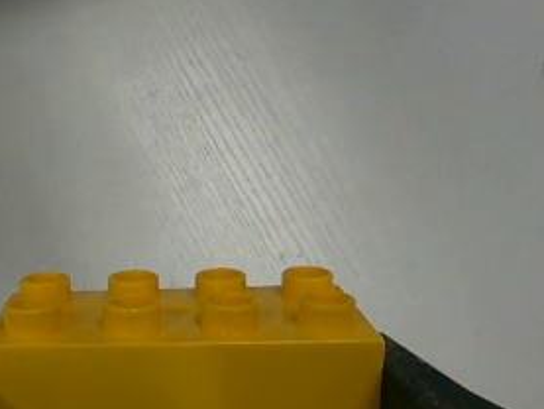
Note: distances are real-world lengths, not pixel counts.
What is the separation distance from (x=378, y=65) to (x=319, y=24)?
3.6 centimetres

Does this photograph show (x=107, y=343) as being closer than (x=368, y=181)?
Yes

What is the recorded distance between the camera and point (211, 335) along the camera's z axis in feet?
0.403

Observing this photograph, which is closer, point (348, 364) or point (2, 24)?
point (348, 364)

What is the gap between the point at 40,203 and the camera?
13.55 inches

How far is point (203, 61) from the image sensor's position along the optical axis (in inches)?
15.05

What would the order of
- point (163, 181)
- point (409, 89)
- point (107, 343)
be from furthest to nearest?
point (409, 89) → point (163, 181) → point (107, 343)

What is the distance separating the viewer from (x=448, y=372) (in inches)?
14.07

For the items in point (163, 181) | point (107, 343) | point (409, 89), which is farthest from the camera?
point (409, 89)

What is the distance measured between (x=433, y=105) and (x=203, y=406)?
303 mm

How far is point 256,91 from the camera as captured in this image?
38.3 centimetres

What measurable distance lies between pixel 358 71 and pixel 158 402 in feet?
0.984

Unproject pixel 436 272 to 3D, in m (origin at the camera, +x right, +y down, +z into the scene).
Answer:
(0.076, 0.032, 0.371)

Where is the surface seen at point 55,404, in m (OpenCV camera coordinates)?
(-0.034, 0.031, 0.117)

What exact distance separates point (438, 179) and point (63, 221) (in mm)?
180

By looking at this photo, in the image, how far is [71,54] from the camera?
0.370 metres

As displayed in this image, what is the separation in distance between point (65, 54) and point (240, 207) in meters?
0.113

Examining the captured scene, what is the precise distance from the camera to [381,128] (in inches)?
15.34

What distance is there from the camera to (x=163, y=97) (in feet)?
1.222

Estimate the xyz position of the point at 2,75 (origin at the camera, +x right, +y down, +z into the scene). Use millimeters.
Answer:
(-128, -62, 360)

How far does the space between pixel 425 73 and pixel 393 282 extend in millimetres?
110

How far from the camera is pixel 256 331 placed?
4.96 inches
